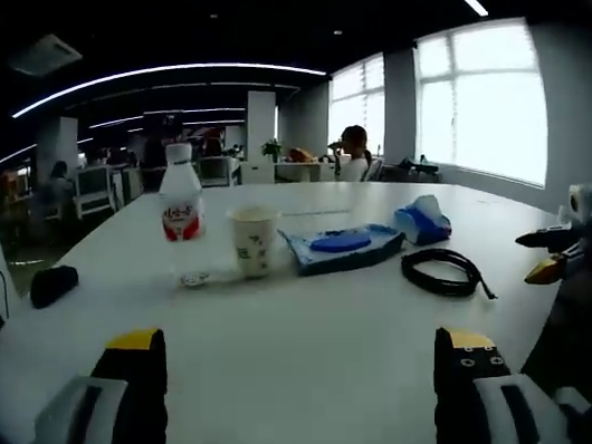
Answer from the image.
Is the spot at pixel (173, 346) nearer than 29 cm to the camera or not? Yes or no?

Yes.

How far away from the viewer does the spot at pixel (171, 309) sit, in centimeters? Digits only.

23

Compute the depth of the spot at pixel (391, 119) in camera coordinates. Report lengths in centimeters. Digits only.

312

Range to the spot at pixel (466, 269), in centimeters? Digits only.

30

